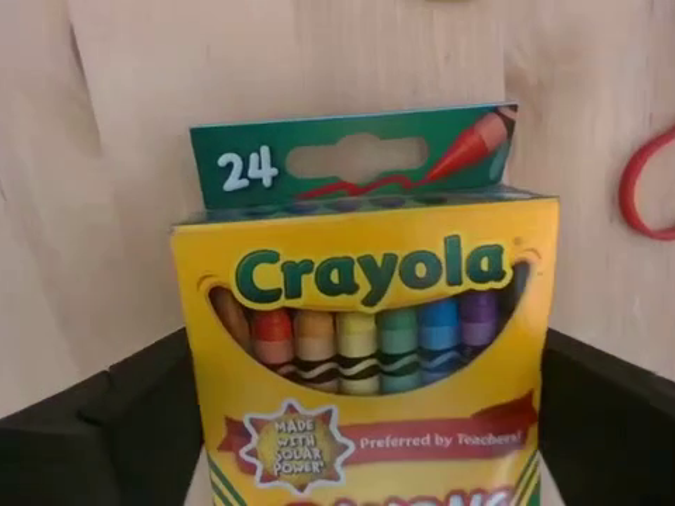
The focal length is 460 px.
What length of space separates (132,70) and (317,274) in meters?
0.060

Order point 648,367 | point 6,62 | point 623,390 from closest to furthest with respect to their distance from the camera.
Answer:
point 623,390 < point 6,62 < point 648,367

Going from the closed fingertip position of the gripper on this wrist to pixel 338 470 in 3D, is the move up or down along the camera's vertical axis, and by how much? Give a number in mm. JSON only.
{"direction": "down", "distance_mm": 22}

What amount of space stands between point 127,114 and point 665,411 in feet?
0.364

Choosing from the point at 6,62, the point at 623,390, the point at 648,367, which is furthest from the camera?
the point at 648,367

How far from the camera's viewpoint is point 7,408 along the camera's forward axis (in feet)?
0.368

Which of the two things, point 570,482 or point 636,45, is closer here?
point 570,482

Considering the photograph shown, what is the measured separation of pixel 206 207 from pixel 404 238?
0.045m

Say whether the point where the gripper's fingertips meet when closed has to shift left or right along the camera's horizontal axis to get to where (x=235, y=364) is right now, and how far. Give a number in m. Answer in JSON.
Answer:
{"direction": "left", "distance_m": 0.028}

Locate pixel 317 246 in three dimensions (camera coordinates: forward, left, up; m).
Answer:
(0.081, 0.004, 0.001)

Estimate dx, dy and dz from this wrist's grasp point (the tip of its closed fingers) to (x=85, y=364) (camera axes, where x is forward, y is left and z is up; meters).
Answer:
(0.002, 0.072, -0.008)

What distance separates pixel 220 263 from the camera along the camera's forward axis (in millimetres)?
80

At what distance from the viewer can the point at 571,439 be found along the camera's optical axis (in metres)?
0.082

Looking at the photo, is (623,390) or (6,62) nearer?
(623,390)

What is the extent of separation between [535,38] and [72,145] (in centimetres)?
10.5

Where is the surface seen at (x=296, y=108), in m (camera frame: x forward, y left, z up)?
(0.101, 0.009, 0.032)

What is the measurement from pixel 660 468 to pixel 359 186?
72 millimetres

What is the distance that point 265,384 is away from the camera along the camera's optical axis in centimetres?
8.5

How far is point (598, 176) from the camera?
0.111 meters

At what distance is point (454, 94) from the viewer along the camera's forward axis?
10.3 cm

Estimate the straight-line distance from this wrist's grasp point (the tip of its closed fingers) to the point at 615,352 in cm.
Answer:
6.8

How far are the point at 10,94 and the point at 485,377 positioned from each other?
0.113 metres

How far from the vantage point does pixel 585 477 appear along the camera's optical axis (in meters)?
0.078

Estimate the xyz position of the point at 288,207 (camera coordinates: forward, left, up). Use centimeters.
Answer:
(9.2, 1.0, 0.9)

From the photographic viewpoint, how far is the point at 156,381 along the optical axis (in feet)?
0.234

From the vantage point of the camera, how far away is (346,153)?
101 mm
